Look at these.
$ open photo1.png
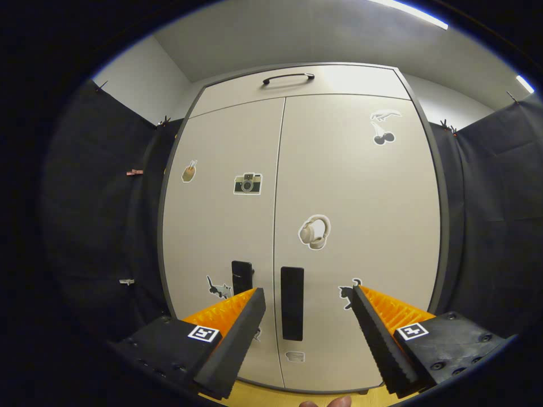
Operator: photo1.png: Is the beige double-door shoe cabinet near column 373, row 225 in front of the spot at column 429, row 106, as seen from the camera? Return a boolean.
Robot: true
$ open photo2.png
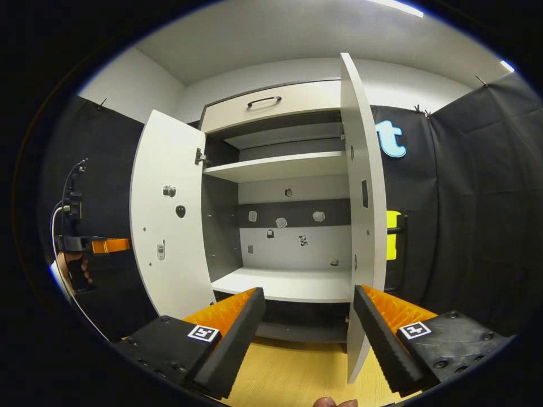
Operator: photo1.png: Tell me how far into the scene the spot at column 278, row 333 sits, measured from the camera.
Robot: 29.2 centimetres
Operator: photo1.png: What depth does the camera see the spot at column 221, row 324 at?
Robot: 8.8 centimetres
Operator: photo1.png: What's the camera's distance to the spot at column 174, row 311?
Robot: 35.3 centimetres
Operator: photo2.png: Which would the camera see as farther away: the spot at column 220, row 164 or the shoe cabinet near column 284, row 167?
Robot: the spot at column 220, row 164
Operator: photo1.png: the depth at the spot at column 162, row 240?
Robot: 37.5 centimetres
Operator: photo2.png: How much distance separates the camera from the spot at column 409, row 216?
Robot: 89.0 centimetres
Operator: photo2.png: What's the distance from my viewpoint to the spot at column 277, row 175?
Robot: 76.4 centimetres
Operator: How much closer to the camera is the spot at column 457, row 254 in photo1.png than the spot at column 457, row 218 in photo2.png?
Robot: 8.9 centimetres
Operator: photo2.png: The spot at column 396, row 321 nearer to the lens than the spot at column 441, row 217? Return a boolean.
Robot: true
